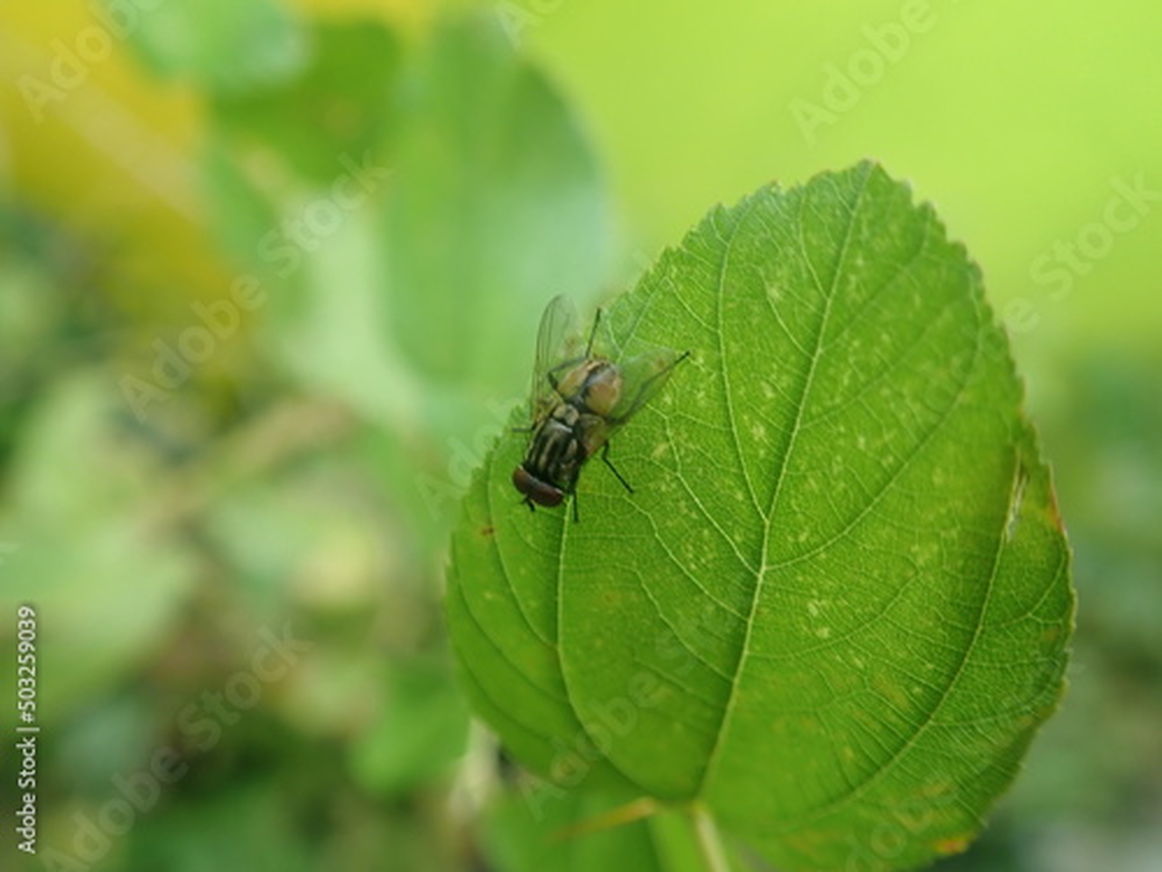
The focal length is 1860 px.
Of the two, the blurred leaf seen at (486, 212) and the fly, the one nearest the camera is the fly.
